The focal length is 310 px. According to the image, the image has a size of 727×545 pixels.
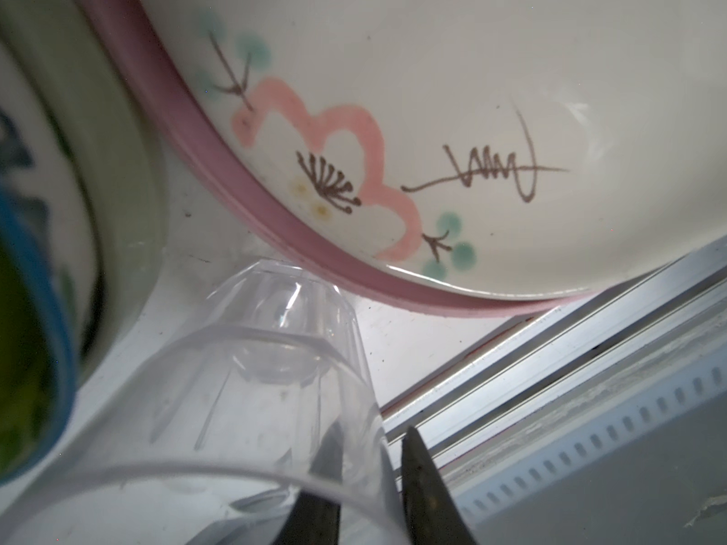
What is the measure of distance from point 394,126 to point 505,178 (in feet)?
0.121

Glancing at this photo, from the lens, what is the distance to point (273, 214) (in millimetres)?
79

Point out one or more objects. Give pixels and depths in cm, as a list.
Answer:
- pink plate (239, 169): 7.5 cm
- aluminium rail (598, 330): 16.1 cm

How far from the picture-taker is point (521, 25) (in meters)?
0.079

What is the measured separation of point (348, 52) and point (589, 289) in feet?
0.309

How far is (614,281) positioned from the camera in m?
0.092

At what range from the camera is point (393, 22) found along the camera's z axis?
0.077 meters

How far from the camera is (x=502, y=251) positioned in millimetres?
93

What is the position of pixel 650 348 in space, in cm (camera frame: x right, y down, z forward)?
(16.0, 3.9, 16.7)

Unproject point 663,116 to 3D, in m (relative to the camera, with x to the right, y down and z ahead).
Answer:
(0.088, -0.043, 0.086)

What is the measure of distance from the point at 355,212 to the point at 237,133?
0.034 m

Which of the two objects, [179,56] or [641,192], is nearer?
[179,56]

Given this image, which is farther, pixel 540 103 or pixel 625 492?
pixel 625 492

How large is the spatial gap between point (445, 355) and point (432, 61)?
126 millimetres

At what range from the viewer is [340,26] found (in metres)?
0.075

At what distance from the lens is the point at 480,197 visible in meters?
0.092

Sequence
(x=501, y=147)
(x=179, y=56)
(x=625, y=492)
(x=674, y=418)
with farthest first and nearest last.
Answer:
(x=625, y=492) > (x=674, y=418) > (x=501, y=147) > (x=179, y=56)

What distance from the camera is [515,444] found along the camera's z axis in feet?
0.630
